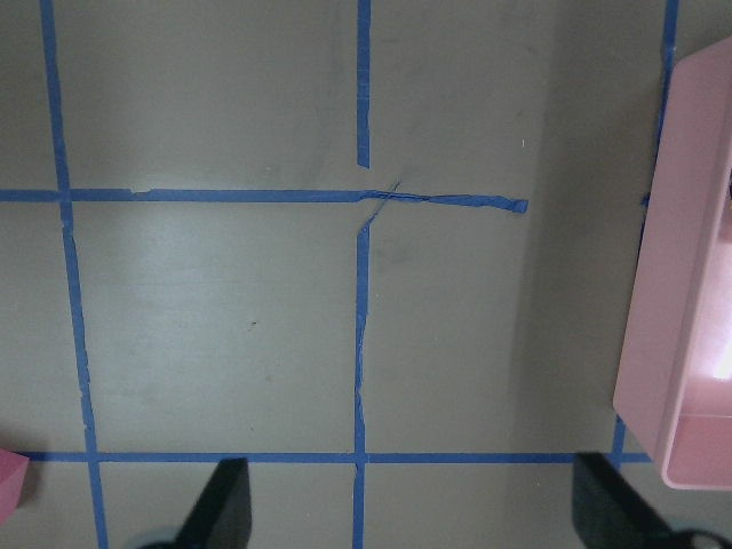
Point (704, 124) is 2.5 inches above the table.
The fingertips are 11.5 inches off the table.
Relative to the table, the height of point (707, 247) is 3.9 inches.
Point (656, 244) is 1.1 inches above the table.
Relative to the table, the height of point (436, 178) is 0.0 inches.
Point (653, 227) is 0.7 inches above the table.
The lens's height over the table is 17.2 inches.
